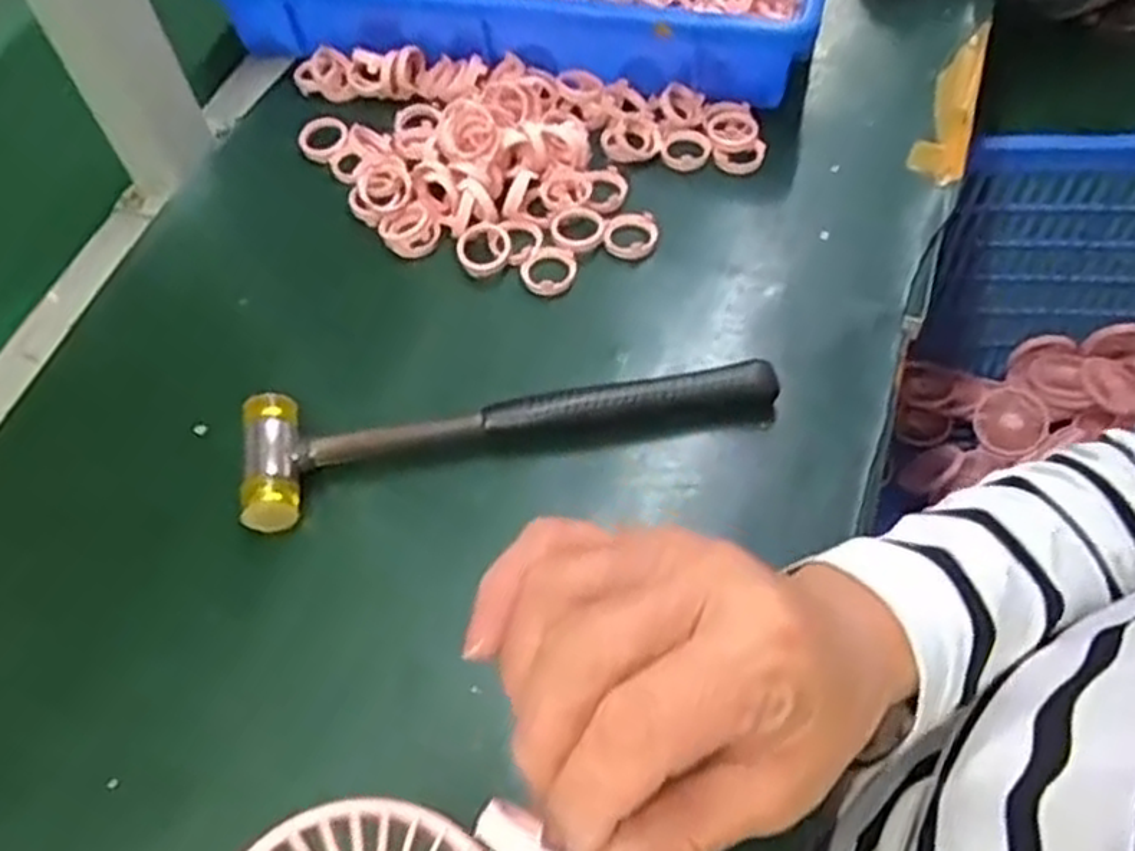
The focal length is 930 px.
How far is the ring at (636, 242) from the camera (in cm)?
48.9
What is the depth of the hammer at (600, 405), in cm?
42.7
